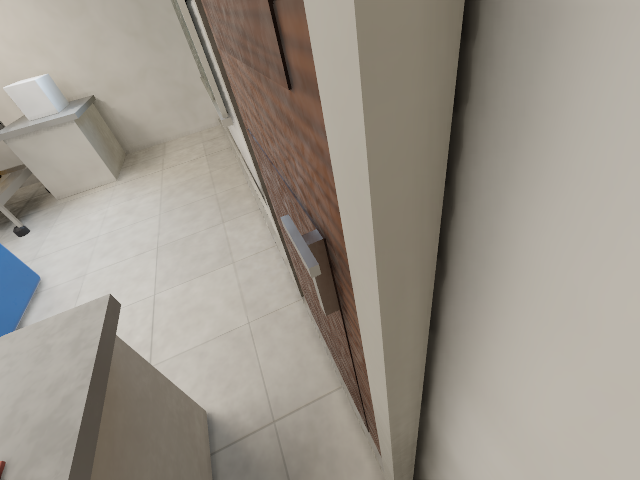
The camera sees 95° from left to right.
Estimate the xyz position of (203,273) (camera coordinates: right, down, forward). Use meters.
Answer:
(-0.881, 0.253, 2.222)

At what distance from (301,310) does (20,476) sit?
1.31m

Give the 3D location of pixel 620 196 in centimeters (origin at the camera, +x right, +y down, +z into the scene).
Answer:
(14.3, -2.1, 14.0)

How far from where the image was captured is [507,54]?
163mm

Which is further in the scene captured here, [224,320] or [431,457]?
[224,320]

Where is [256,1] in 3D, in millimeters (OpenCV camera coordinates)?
(-70, -261, 322)

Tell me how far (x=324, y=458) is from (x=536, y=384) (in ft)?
4.14

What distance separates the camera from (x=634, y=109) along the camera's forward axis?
0.404 ft

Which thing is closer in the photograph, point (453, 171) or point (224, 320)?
point (453, 171)

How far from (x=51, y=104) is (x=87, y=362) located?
4155 millimetres

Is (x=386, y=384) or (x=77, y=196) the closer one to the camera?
(x=386, y=384)

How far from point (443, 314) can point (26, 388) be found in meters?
1.01

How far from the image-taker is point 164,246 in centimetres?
258.3

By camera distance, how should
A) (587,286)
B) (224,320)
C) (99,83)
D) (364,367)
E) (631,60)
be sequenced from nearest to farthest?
(631,60)
(587,286)
(364,367)
(224,320)
(99,83)

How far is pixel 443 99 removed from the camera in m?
0.19

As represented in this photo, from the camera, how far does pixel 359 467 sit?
1177mm

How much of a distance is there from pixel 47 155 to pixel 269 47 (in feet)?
14.92

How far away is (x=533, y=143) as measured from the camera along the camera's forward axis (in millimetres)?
169

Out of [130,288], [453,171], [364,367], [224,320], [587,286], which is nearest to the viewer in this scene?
[587,286]

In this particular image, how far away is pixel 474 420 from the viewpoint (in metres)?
0.38

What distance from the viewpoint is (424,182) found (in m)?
0.22

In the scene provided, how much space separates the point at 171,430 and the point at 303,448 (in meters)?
0.54

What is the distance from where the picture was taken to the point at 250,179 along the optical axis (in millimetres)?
2859
